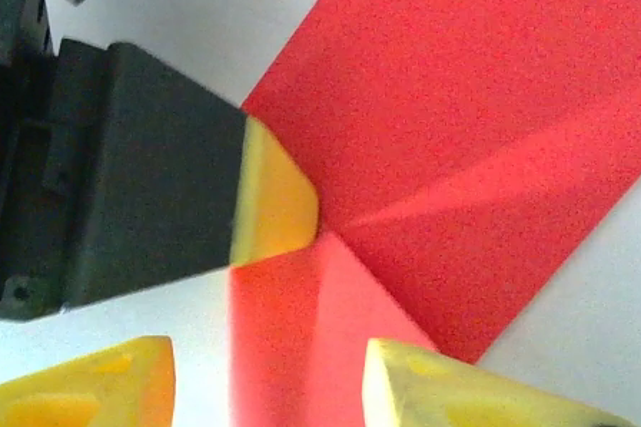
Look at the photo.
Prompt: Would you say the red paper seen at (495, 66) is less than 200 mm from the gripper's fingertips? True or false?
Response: true

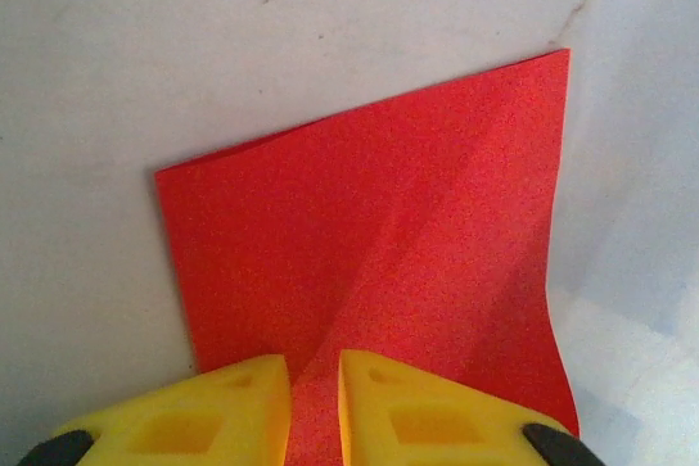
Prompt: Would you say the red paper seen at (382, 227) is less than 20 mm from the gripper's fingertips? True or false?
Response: false

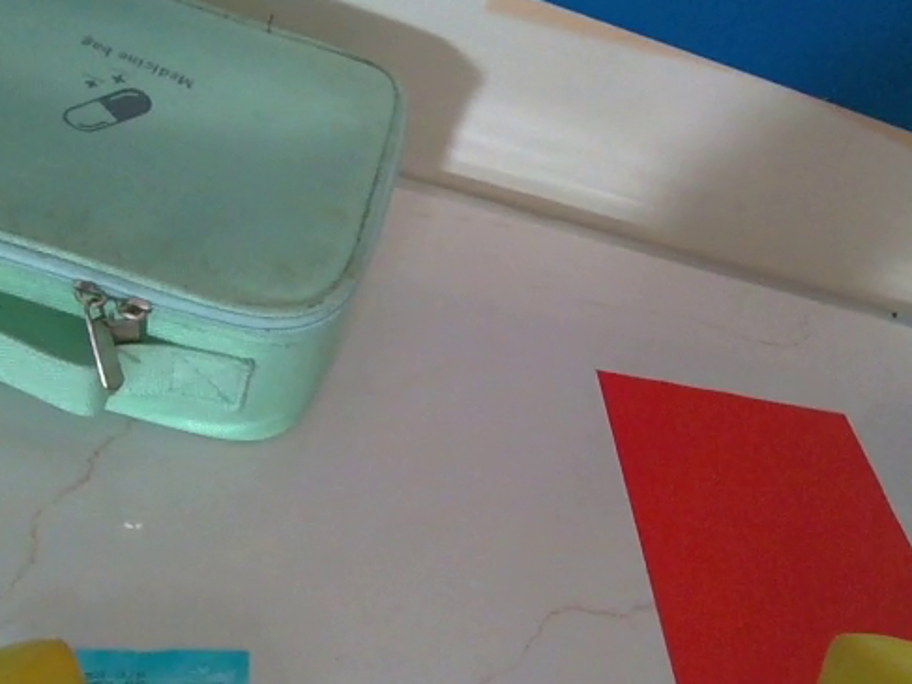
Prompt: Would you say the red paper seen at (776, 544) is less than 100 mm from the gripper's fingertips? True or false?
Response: false

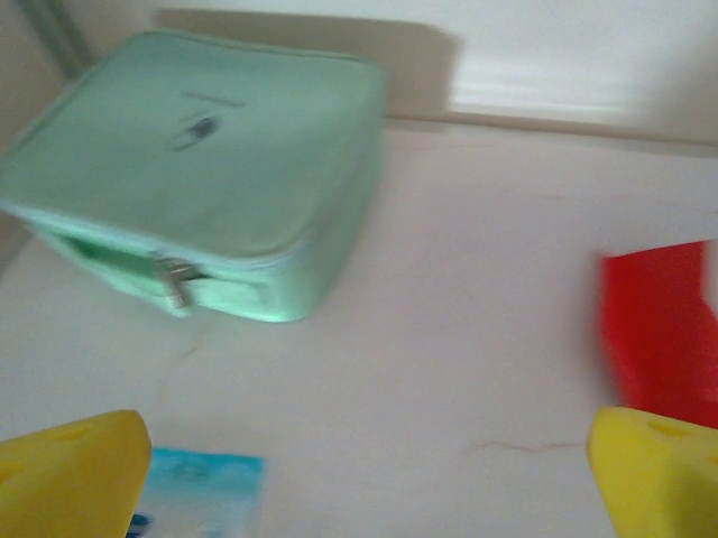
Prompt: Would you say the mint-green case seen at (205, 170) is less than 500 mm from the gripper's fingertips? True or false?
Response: true

